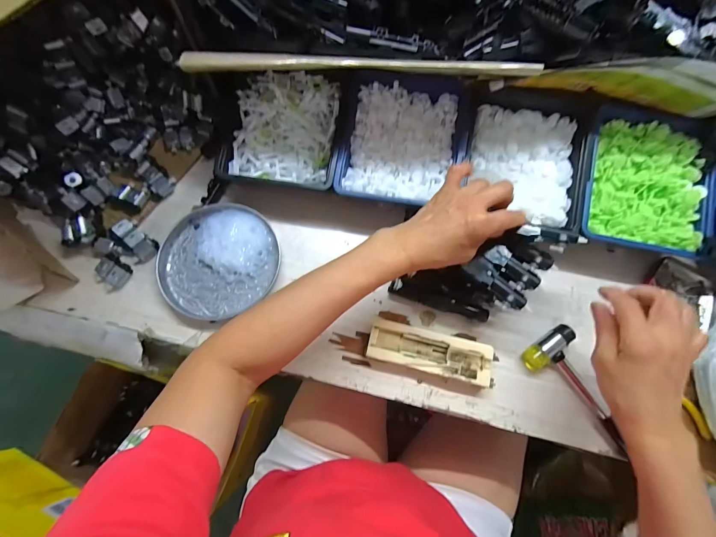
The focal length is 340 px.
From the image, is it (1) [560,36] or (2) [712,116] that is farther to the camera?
(2) [712,116]

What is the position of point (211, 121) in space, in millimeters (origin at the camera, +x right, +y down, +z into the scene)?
(-202, -203, 465)

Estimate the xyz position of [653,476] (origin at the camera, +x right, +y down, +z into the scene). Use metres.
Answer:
(0.235, 0.166, 0.268)

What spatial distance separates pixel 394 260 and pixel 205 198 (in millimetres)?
288

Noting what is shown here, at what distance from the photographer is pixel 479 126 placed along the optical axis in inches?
16.47

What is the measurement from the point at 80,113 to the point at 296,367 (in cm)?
41.1

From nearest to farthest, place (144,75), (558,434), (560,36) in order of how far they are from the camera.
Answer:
(560,36)
(558,434)
(144,75)

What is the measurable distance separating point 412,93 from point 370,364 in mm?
341

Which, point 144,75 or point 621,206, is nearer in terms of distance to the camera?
point 621,206

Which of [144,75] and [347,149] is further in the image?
[144,75]

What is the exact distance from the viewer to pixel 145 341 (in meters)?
0.395

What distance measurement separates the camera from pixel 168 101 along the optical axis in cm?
45.2

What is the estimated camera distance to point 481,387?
0.383 meters

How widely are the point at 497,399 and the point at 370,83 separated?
0.408m

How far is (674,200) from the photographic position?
1.301 feet

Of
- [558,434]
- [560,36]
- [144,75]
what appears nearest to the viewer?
[560,36]

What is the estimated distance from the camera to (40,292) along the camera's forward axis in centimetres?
41.2

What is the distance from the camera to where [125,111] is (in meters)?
0.451

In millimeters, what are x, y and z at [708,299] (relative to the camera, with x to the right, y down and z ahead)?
(430, 39, 412)

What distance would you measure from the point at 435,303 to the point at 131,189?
415 mm

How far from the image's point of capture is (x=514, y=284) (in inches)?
13.90

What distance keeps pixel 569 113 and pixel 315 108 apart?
0.313 metres

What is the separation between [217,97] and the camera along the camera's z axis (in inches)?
18.05
